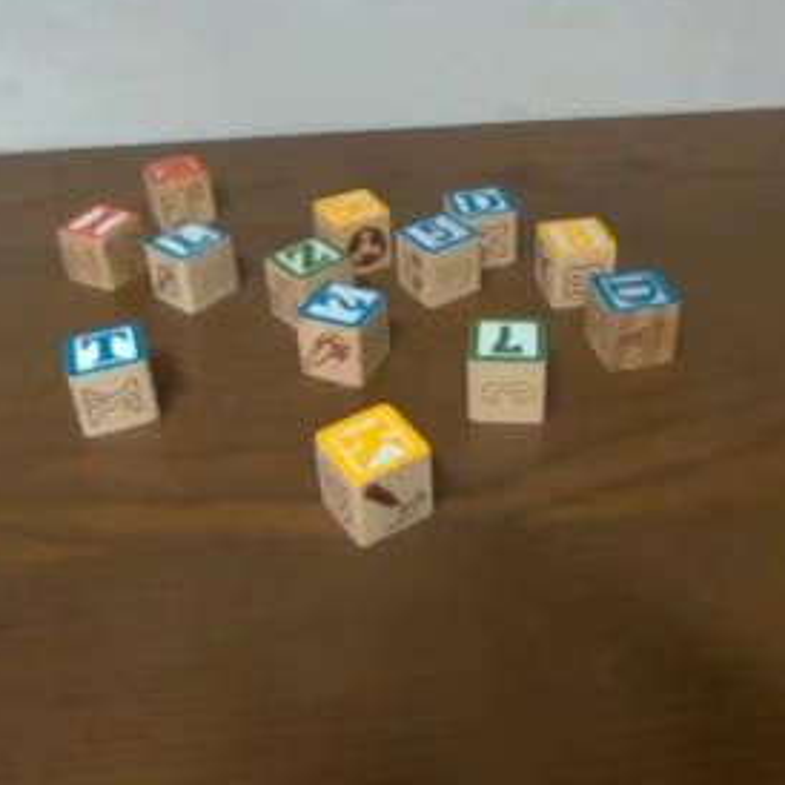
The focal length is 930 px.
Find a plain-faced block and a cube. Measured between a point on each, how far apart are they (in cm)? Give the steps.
Plain-faced block: at (628, 325), depth ≈ 38.3 cm
Cube: at (107, 353), depth ≈ 36.0 cm
Difference in the image plane ≈ 20.7 cm
Depth difference = 38.3 − 36.0 = 2.3 cm
Distance = √(difference in the image plane² + depth difference²) = √(20.7² + 2.3²) = 20.8 cm
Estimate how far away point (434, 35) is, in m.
0.593
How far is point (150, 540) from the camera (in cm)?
32.1
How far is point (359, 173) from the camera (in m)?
0.565
